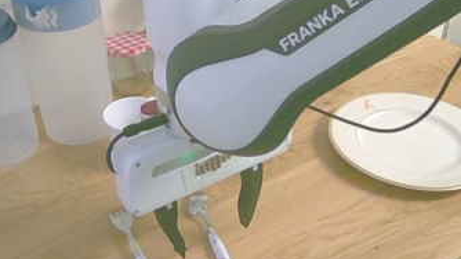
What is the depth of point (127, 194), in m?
0.529
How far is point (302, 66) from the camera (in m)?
0.332
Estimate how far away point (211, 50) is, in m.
0.353
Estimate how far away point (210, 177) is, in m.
0.572
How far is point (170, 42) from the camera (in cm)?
46.0
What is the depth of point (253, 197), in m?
0.636
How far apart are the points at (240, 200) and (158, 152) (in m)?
0.162
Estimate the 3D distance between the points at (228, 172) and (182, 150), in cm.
7.1
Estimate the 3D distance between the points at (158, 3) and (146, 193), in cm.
19.0
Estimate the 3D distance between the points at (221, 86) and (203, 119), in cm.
2.9
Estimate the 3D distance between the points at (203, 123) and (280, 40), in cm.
8.1
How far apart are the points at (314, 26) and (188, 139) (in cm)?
24.0
